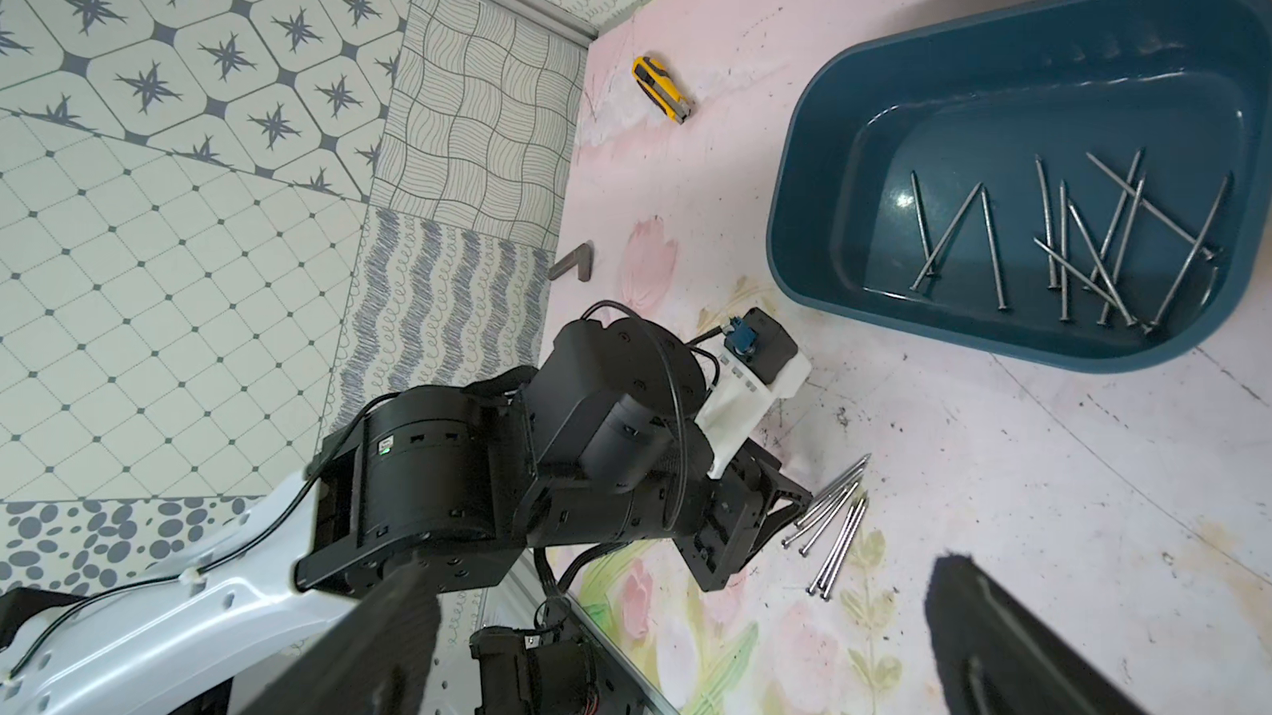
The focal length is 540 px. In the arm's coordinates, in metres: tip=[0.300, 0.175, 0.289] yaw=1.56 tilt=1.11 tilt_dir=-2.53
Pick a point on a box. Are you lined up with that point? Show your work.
Box: pixel (822, 163)
Where the gripper would land if lowered straight down: (1114, 534)
Error right in the image ≈ -0.116 m
Error up in the image ≈ 0.234 m
Image right, in the arm's axes = (cos(yaw), sin(yaw)) = (cos(1.56), sin(1.56)) = (0.011, 1.000)
Image up, in the arm's axes = (-sin(yaw), cos(yaw)) = (-1.000, 0.011)
Move = error right × image right + error up × image up = -0.116 × (0.011, 1.000) + 0.234 × (-1.000, 0.011) = (-0.235, -0.113) m
New position = tip + move = (0.300, 0.175) + (-0.235, -0.113) = (0.065, 0.062) m
Distance to move = √((-0.235)² + (-0.113)²) = 0.261 m
Lined up (within 0.02 m)? 0.261 ≥ 0.02, so no
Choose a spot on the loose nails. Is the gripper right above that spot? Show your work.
Loose nails: pixel (830, 529)
Where the gripper would land if lowered straight down: (1114, 534)
Error right in the image ≈ -0.168 m
Error up in the image ≈ -0.004 m
Image right, in the arm's axes = (cos(yaw), sin(yaw)) = (cos(1.56), sin(1.56)) = (0.011, 1.000)
Image up, in the arm's axes = (-sin(yaw), cos(yaw)) = (-1.000, 0.011)
Move = error right × image right + error up × image up = -0.168 × (0.011, 1.000) + (-0.004) × (-1.000, 0.011) = (0.002, -0.168) m
New position = tip + move = (0.300, 0.175) + (0.002, -0.168) = (0.302, 0.007) m
Distance to move = √(0.002² + (-0.168)²) = 0.168 m
Lined up (within 0.02 m)? 0.168 ≥ 0.02, so no
